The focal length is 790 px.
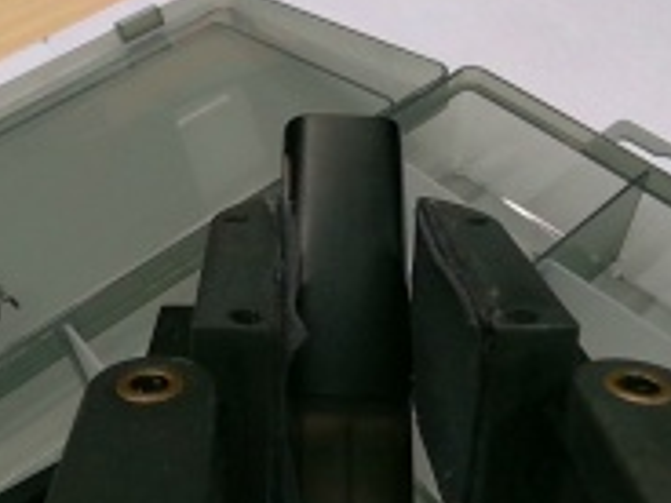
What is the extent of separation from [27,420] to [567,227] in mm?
164

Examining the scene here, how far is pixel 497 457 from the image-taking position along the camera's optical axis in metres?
0.08

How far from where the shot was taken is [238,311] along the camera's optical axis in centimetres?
7.7

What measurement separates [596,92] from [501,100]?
0.08m

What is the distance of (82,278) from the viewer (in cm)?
23.9

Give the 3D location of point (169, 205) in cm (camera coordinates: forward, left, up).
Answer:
(26.2, 5.6, 1.5)

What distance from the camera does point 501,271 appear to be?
8.8 cm

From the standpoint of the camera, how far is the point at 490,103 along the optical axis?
24.3 cm

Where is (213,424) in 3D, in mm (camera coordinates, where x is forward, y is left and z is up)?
(67, 10, -15)

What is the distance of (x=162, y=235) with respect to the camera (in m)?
0.25

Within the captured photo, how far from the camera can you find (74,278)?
0.24 metres

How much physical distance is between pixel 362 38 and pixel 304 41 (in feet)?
0.09

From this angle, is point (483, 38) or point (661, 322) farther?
point (483, 38)

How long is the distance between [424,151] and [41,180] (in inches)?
5.17

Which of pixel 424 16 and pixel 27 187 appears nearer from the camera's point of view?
pixel 27 187

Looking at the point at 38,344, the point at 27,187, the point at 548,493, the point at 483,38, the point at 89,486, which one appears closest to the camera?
the point at 89,486

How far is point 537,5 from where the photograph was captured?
0.34 m

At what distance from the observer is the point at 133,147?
28.0cm

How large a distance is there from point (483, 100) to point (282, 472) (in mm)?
182

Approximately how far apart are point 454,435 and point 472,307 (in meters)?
0.01

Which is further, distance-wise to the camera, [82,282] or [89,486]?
[82,282]

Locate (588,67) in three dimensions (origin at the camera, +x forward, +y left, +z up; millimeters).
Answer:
(313, -98, 71)

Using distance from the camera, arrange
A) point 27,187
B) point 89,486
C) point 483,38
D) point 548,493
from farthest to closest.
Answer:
point 483,38
point 27,187
point 548,493
point 89,486
